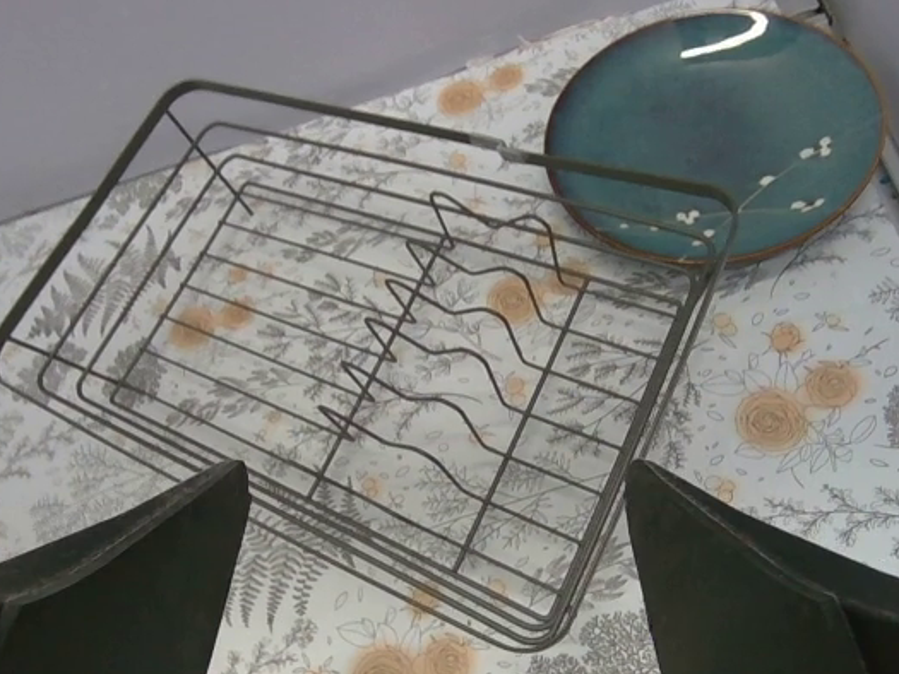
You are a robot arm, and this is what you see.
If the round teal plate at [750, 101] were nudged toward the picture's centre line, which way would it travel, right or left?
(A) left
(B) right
(A)
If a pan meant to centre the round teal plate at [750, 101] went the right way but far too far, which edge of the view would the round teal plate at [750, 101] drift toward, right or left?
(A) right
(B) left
(B)
